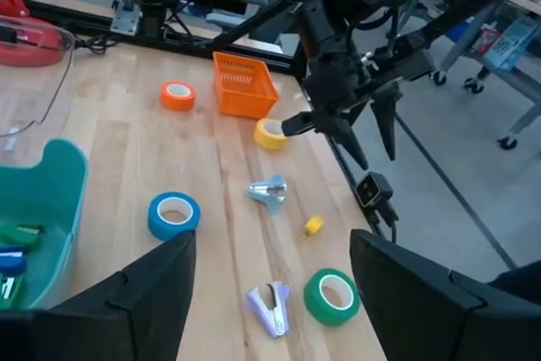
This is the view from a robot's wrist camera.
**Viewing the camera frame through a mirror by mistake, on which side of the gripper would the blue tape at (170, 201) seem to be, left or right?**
right

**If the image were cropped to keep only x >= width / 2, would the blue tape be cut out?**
yes

